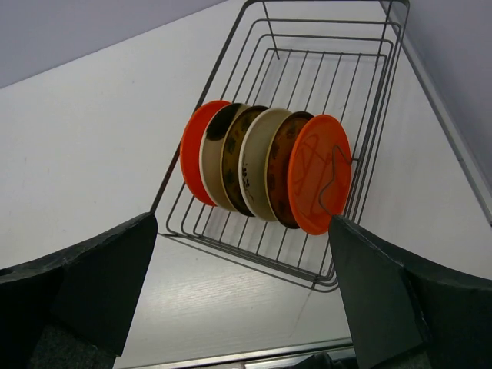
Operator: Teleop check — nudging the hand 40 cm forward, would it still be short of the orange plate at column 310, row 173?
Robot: No
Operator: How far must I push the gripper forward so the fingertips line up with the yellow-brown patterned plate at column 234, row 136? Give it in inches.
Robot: 7.6 in
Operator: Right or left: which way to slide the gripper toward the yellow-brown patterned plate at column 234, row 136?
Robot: Left
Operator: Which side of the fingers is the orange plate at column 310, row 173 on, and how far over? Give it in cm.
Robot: Right by 7.2 cm
